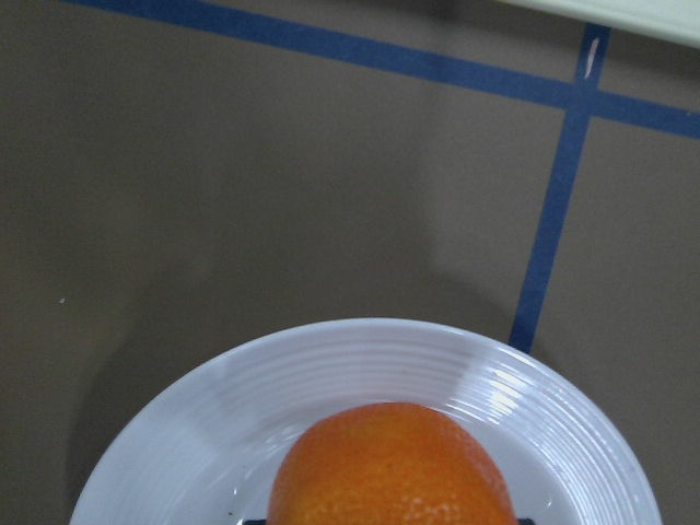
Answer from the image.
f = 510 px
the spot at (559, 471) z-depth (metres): 0.178
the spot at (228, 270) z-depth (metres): 0.193
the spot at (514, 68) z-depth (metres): 0.186
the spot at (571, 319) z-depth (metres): 0.202
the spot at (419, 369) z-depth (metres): 0.168
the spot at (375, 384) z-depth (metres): 0.170
